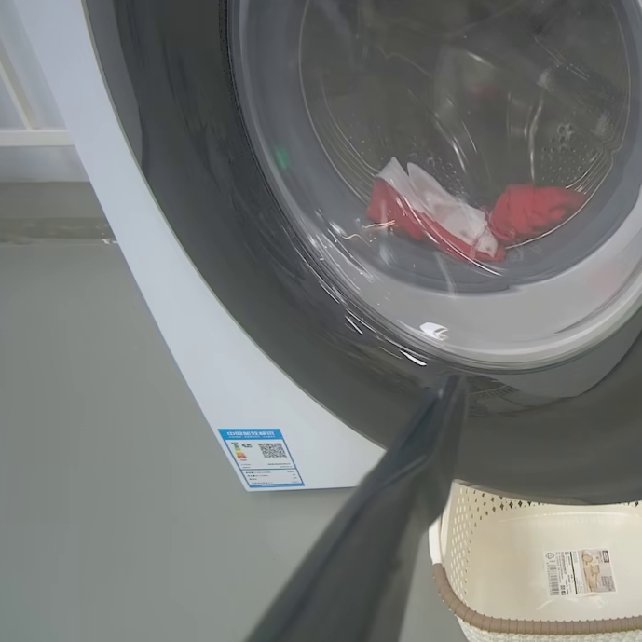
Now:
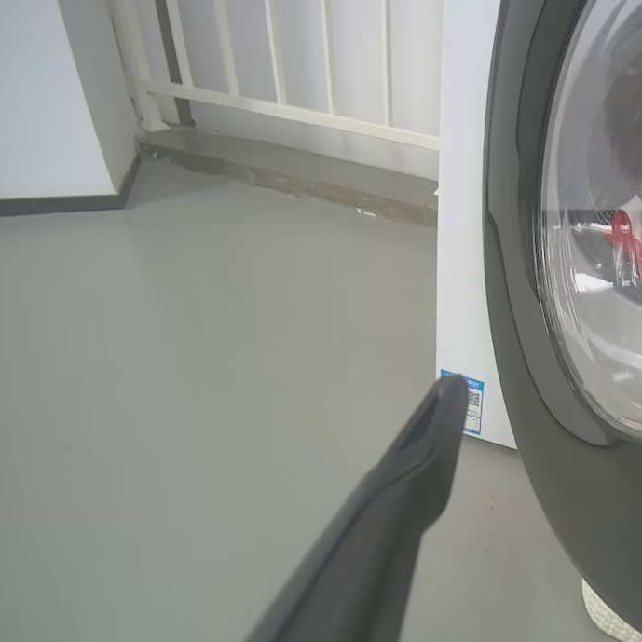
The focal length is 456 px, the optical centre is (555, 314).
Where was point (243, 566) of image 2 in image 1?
out of view
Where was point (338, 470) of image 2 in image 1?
[126, 589]
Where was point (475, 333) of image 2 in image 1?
[242, 377]
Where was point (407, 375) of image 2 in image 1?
[204, 437]
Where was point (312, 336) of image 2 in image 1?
[65, 423]
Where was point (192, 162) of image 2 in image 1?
out of view
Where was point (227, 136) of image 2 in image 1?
out of view
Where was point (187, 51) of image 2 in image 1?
out of view
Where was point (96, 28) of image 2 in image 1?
out of view
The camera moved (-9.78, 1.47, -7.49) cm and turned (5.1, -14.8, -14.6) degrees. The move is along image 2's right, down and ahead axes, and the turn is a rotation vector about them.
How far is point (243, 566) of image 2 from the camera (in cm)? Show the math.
Same point in image 1: out of view, so can't triangulate
Depth by eye ≈ 50.1 cm
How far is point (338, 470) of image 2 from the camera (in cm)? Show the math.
Same point in image 1: (126, 589)
Lens distortion: too large to triangulate
Depth by eye ≈ 62.9 cm
